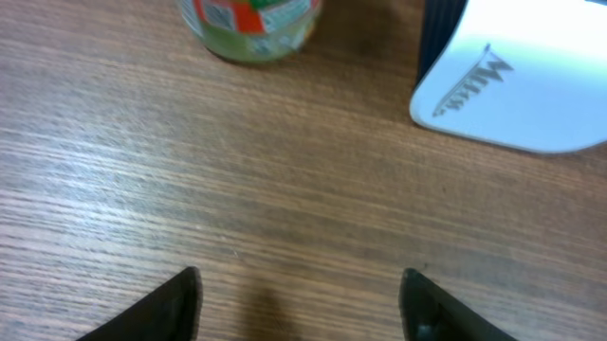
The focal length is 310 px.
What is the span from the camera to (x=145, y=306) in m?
0.067

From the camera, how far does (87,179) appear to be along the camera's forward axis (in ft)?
0.416

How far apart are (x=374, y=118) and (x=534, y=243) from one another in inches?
3.71

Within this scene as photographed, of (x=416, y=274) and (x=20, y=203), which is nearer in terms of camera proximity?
(x=416, y=274)

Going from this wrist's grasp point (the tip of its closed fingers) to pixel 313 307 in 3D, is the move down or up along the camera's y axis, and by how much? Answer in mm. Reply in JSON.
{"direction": "down", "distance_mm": 21}

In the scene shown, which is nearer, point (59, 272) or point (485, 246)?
point (59, 272)

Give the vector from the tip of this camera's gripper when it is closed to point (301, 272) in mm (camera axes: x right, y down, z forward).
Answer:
(0, 8, 32)

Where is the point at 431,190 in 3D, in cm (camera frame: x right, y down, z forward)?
(6.0, 1.0, 14.2)

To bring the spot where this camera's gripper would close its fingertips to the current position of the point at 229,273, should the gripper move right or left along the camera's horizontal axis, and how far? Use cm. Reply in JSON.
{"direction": "left", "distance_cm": 2.9}

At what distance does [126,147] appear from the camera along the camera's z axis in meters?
0.132

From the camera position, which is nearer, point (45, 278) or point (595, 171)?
point (45, 278)

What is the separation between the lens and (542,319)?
133 millimetres

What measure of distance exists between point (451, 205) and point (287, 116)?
0.086 m

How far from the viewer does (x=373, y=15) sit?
163mm

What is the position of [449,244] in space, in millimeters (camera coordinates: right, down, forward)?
(66, 34, 137)

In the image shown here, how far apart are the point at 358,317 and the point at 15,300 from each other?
5.13 inches

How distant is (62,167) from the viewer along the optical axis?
12.7cm

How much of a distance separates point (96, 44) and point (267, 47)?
0.269 feet

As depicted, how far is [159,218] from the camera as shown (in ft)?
0.414

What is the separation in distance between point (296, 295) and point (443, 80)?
0.335 ft

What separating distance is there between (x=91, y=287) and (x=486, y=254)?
16.5 centimetres

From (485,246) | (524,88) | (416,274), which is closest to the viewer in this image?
(416,274)

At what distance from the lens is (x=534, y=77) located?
10.6 cm

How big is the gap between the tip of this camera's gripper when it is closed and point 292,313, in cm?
3.6

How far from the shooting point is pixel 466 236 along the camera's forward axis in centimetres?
13.9

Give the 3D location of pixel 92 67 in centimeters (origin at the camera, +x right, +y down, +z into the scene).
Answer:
(-9.5, -4.7, 13.9)

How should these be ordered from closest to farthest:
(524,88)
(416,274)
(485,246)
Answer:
(416,274) → (524,88) → (485,246)
